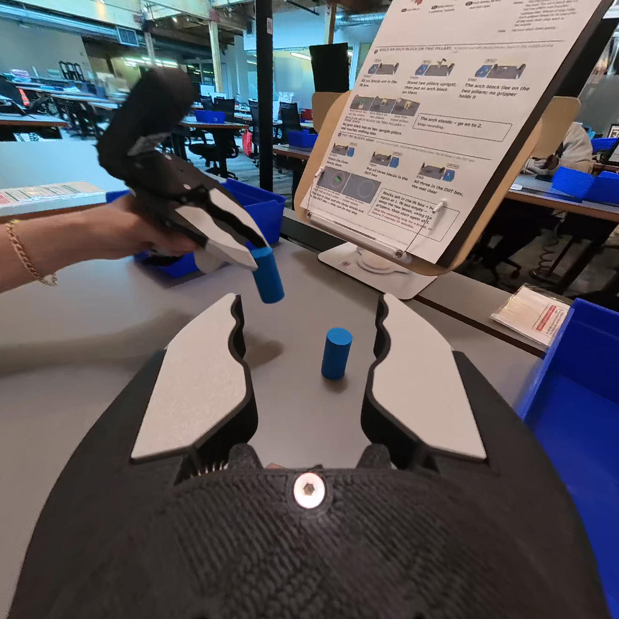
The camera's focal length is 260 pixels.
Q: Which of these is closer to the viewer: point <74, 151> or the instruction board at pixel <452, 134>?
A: instruction board at pixel <452, 134>
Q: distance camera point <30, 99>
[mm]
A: 3776
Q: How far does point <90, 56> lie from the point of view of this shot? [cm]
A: 491.1
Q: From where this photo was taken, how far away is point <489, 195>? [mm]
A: 334
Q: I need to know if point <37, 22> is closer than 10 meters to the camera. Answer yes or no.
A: yes
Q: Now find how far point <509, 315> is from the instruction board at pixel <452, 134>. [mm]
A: 314
